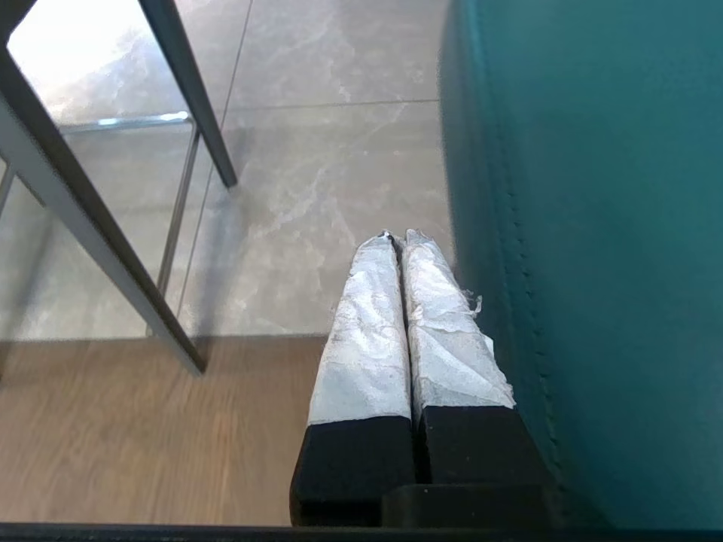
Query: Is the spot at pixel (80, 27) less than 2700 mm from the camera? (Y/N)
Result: Y.
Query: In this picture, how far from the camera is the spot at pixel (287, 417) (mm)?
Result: 742 mm.
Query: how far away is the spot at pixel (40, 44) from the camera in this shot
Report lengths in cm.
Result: 139.0 cm.
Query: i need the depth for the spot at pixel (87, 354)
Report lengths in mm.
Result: 812 mm.
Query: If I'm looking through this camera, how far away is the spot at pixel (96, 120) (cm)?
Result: 118.1 cm.
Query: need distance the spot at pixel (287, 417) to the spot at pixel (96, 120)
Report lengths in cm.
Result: 91.2 cm.
